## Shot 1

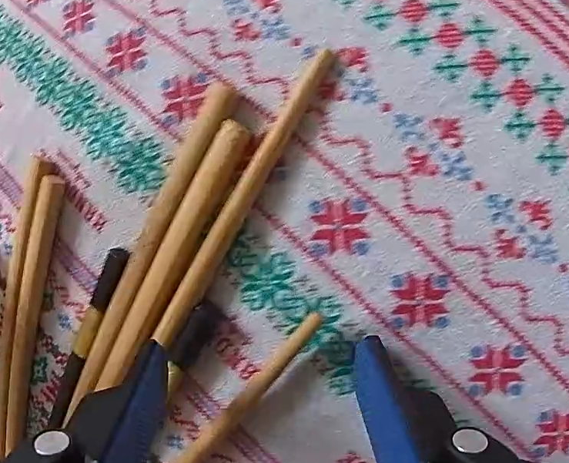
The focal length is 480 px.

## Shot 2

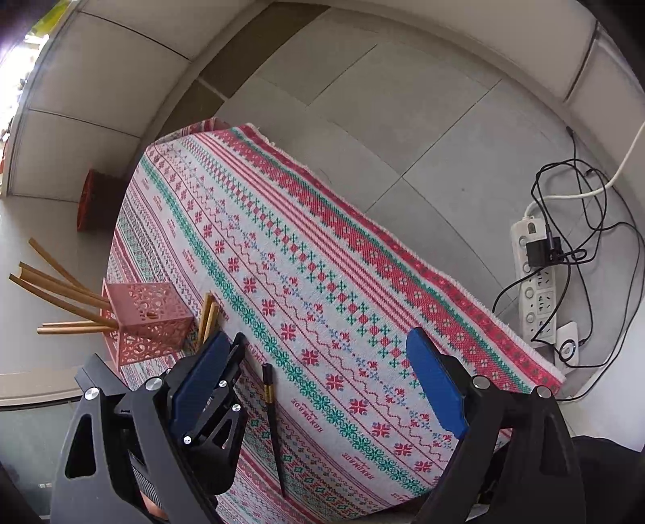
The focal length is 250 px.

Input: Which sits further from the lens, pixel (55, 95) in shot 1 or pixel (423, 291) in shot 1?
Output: Pixel (55, 95) in shot 1.
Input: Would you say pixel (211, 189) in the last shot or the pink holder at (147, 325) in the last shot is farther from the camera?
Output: Pixel (211, 189) in the last shot.
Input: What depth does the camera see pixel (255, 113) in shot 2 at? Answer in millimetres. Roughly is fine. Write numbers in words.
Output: Five hundred seventy-five millimetres.
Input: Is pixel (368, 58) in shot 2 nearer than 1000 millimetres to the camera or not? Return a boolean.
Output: True
